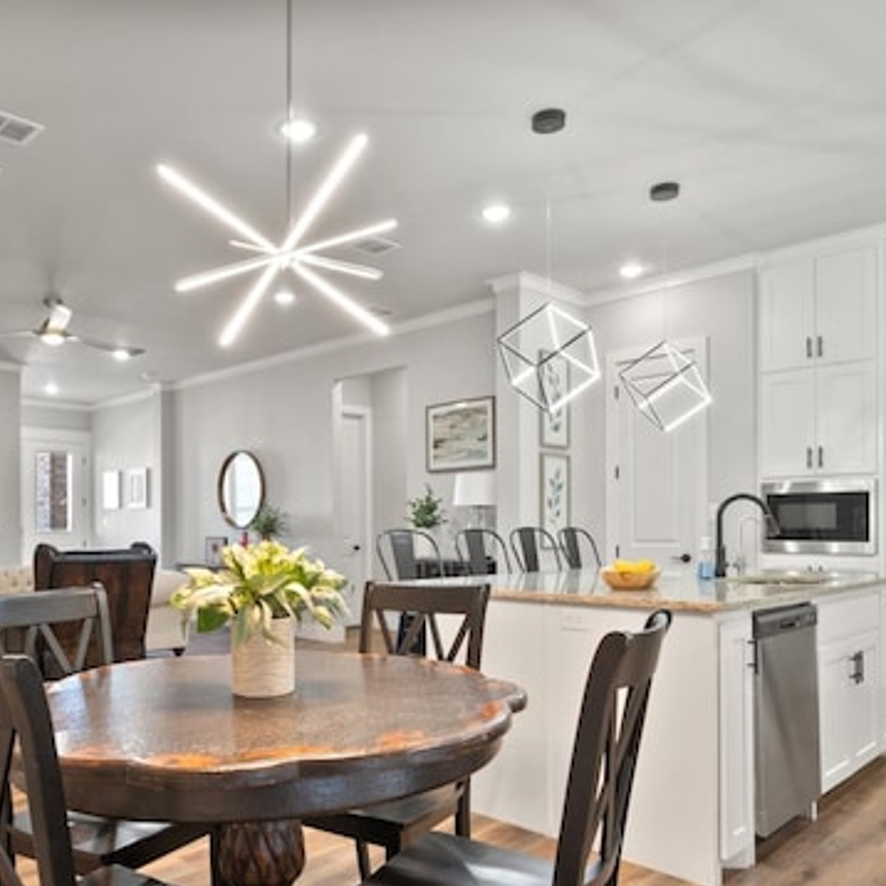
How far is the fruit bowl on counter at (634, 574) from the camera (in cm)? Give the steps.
Edges: (601, 573), (660, 573)
Actual size ≈ 21.5 cm
Size in the image = 660 - 601 = 59 px
Focal length ≈ 820 px
Depth = focal length × actual size / size in the image = 820 × 21.5 / 59 = 298.8 cm
